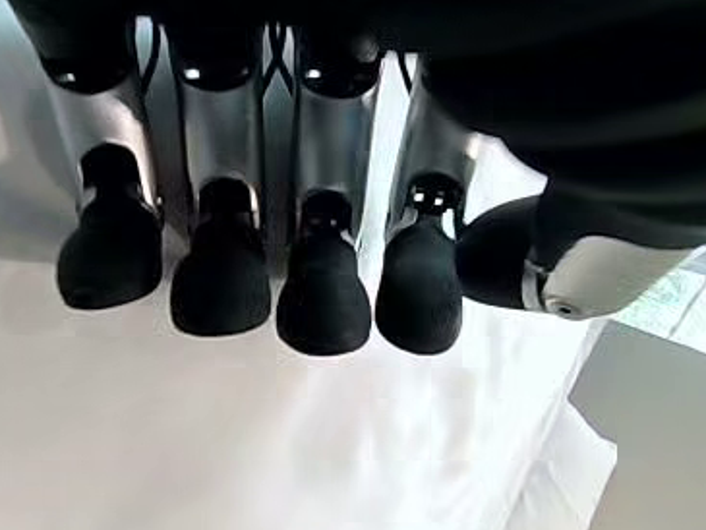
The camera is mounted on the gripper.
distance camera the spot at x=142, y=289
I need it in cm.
Approximately 10.9 cm.
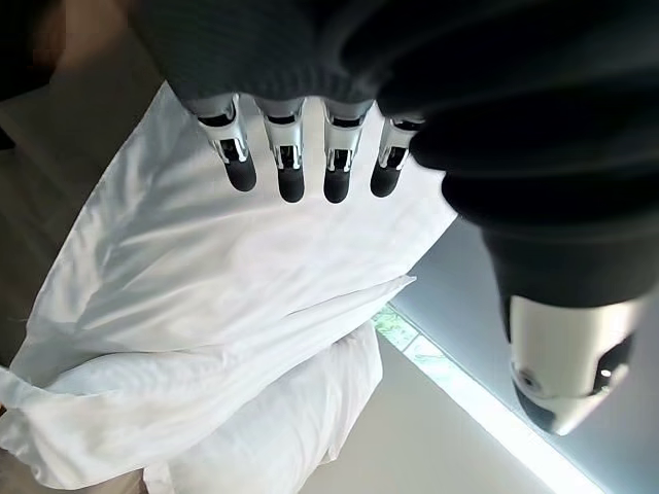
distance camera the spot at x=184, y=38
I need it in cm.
Approximately 6.6 cm.
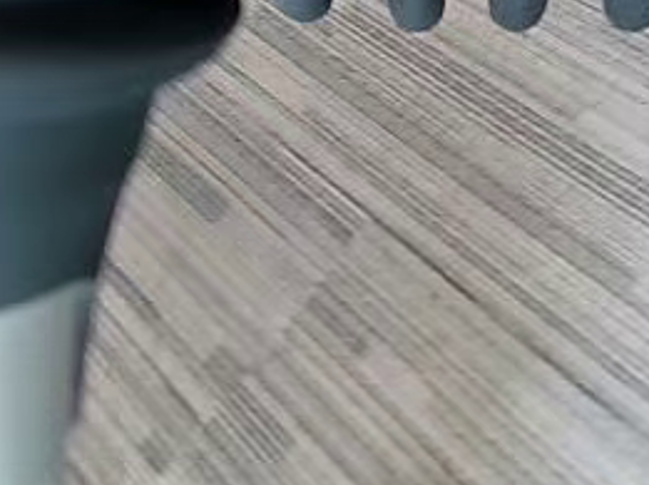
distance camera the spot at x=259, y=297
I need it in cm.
Approximately 70.2 cm.
